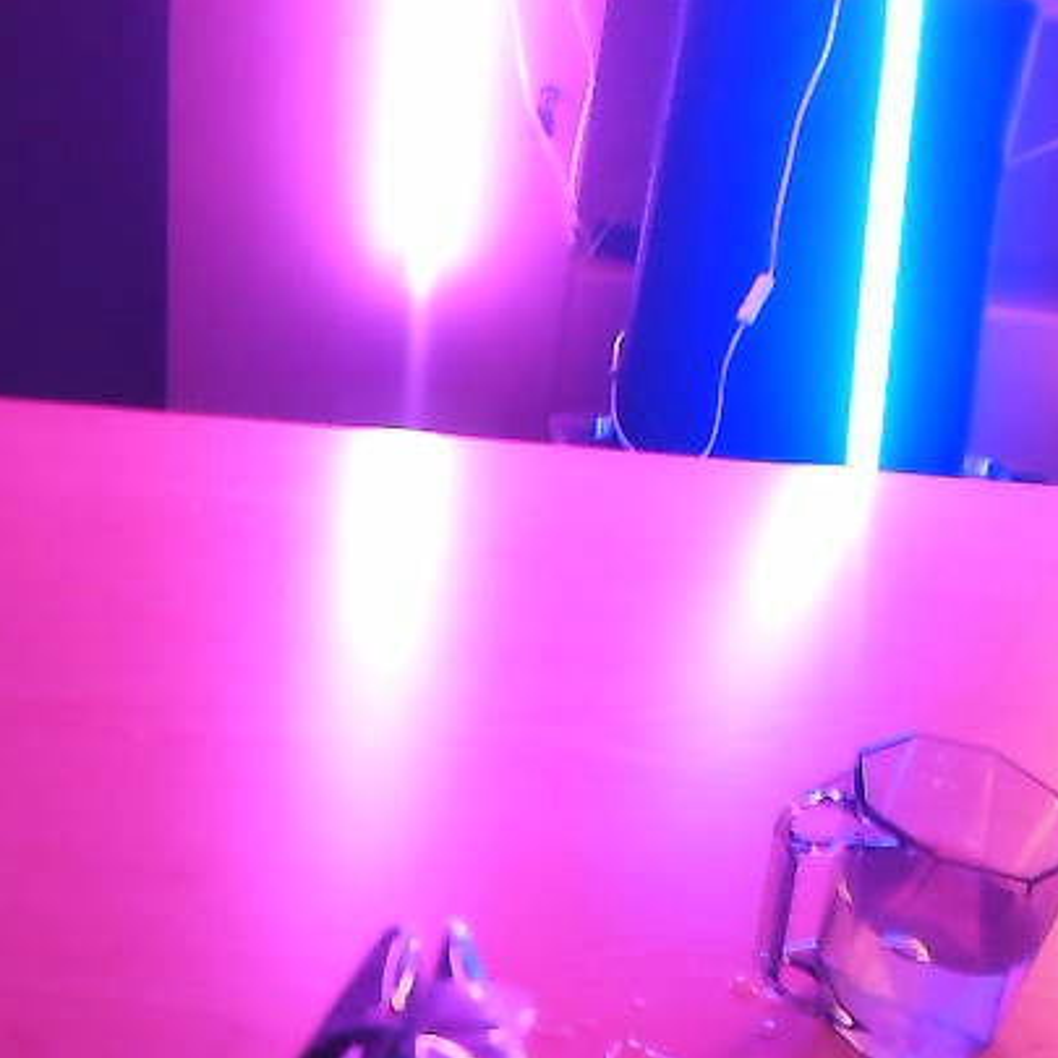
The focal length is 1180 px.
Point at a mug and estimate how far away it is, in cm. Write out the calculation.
Location: (936, 915)
Opposite edges: (834, 1025), (984, 744)
Size in pixels = √((984 - 834)² + (1025 - 744)²) = 319 px
True size ≈ 11.9 cm
Depth = focal length × true size / size in pixels = 1180 × 11.9 / 319 = 44.0 cm
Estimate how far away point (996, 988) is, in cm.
41.6
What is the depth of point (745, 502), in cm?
94.0
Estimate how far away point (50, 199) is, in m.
1.600
